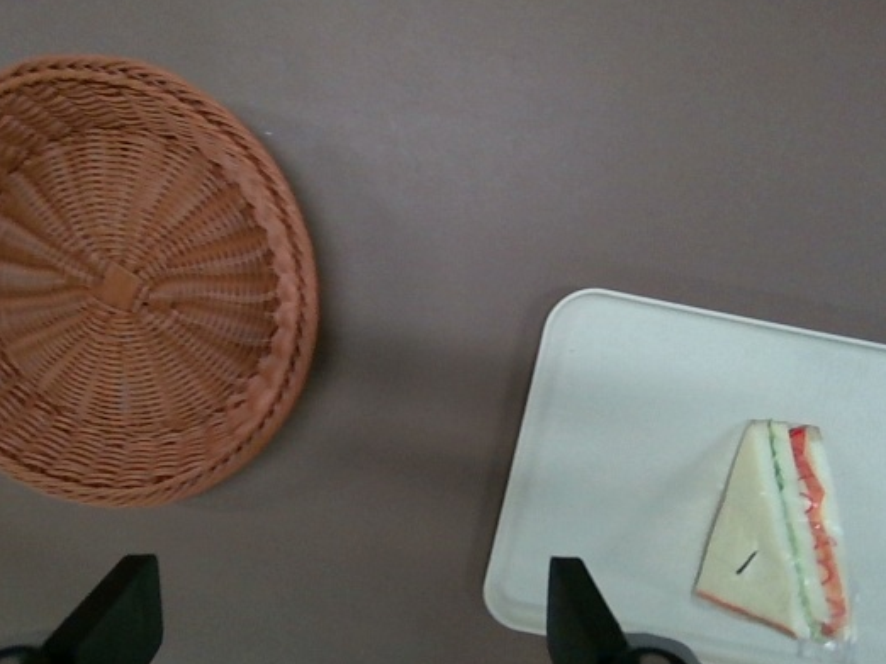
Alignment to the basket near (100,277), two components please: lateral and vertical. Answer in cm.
left by 20.3 centimetres, up by 5.5 centimetres
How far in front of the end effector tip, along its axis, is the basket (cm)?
about 31.3 centimetres
